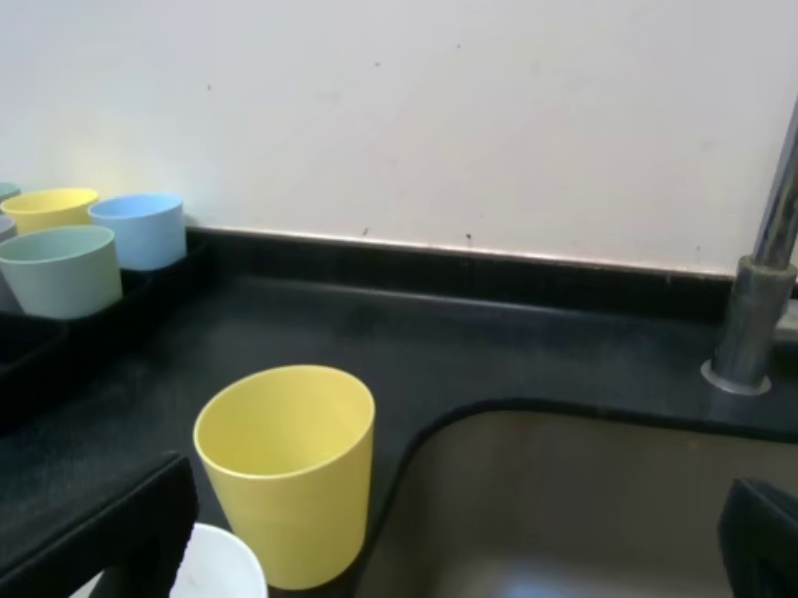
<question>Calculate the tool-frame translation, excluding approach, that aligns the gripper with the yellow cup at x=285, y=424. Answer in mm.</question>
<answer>Left by 91 millimeters / down by 112 millimeters</answer>
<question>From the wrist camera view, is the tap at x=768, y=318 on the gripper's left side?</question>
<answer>No</answer>
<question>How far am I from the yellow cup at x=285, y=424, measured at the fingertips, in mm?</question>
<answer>202 millimeters</answer>
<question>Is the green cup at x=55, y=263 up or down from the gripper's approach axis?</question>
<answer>Down</answer>
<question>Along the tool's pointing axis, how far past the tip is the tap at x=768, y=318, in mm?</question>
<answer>261 millimeters</answer>
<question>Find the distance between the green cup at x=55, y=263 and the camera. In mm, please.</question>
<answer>385 millimeters</answer>
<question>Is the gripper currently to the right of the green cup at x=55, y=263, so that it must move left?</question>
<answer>Yes</answer>
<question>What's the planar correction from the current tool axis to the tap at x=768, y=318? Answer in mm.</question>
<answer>Right by 213 millimeters / down by 115 millimeters</answer>
